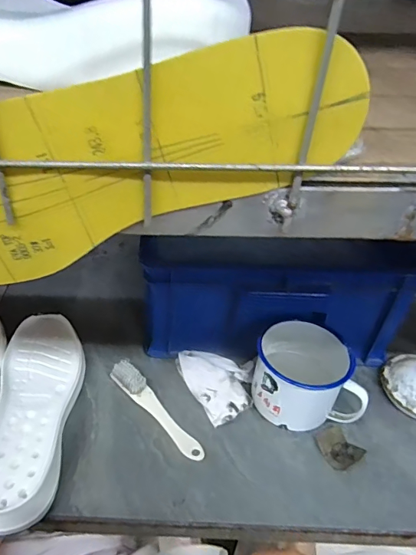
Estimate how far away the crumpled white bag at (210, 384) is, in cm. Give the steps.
Opposite edges: (176, 366), (253, 366)
Actual size across the view ≈ 9.9 cm
Size in the image = 253 - 176 = 77 px
Focal length ≈ 430 px
Distance = focal length * actual size / size in the image = 430 * 9.9 / 77 = 55.3 cm
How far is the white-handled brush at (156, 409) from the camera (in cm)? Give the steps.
Opposite edges: (114, 364), (204, 458)
Actual size across the view ≈ 16.2 cm
Size in the image = sqrt((204 - 114)^2 + (458 - 364)^2) = 130 px
Distance = focal length * actual size / size in the image = 430 * 16.2 / 130 = 53.6 cm
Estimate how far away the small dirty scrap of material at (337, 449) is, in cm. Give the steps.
Opposite edges: (319, 430), (355, 463)
Actual size across the view ≈ 5.7 cm
Size in the image = sqrt((355 - 319)^2 + (463 - 430)^2) = 49 px
Distance = focal length * actual size / size in the image = 430 * 5.7 / 49 = 50.0 cm
